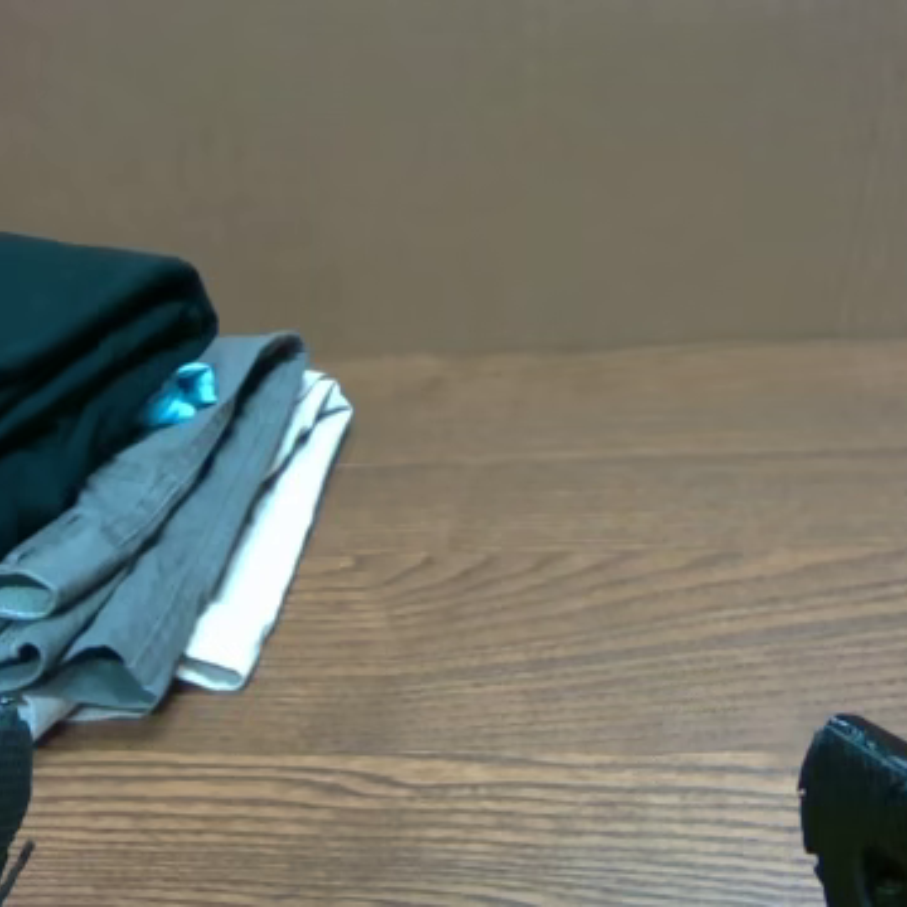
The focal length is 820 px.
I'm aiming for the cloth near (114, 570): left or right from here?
left

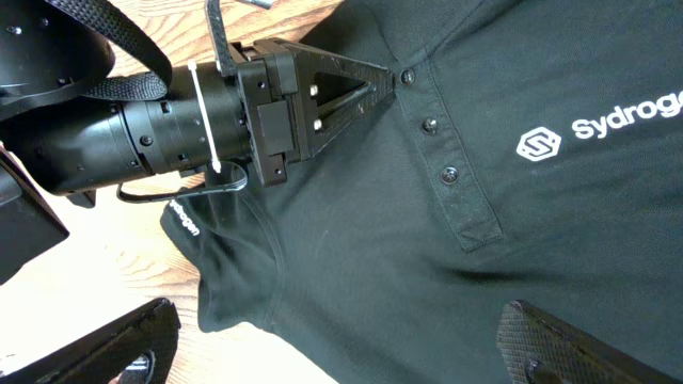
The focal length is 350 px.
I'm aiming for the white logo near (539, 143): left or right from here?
right

